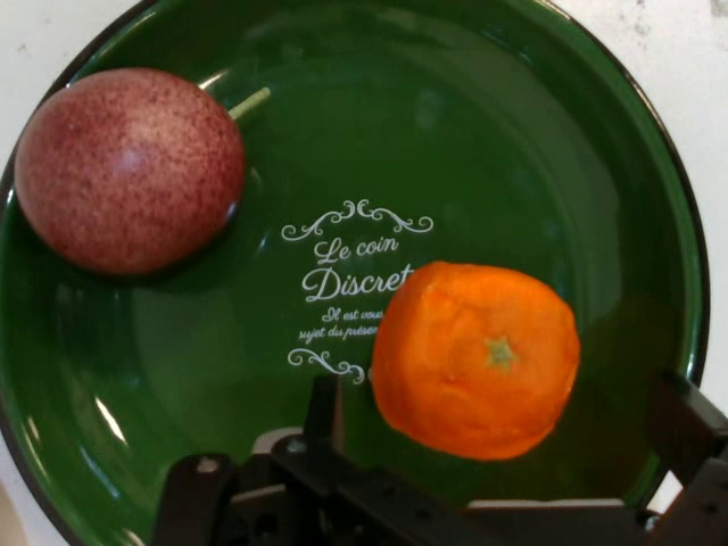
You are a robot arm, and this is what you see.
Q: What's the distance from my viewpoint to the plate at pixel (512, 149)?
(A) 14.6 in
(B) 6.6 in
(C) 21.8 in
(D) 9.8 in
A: D
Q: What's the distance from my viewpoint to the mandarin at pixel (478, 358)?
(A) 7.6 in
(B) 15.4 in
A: A
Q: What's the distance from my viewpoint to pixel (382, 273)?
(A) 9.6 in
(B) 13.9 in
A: A
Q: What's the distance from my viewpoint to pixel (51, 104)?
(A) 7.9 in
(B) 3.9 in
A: A
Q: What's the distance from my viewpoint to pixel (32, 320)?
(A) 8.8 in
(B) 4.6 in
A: A
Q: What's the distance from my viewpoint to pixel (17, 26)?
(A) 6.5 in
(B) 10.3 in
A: B
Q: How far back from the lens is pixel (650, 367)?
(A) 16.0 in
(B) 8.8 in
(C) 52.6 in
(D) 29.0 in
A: B
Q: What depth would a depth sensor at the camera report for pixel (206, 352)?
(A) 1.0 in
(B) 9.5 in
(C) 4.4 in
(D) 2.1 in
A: B
